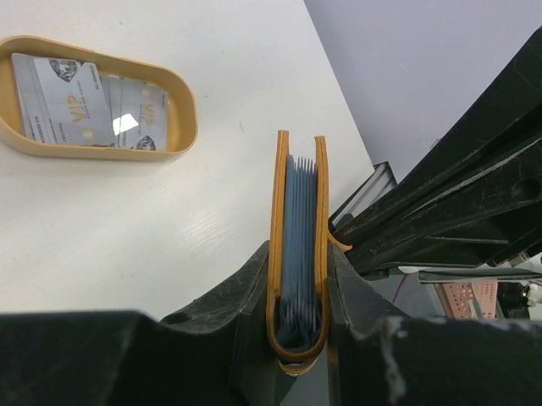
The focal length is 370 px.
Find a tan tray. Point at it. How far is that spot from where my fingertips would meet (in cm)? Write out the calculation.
Where the fingertips would meet: pixel (306, 248), depth ≈ 14.9 cm
Tan tray: pixel (32, 46), depth ≈ 33.3 cm
Ahead = object depth − fingertip depth = 33.3 − 14.9 = 18.4 cm
Right of the fingertips ≈ -25.7 cm
Down from the fingertips ≈ -16.4 cm
Total distance = √(ahead² + right² + down²) = √(18.4² + (-25.7)² + (-16.4)²) = 35.6 cm
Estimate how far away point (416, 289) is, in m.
0.89
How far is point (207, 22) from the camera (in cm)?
52.6
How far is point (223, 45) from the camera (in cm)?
54.4
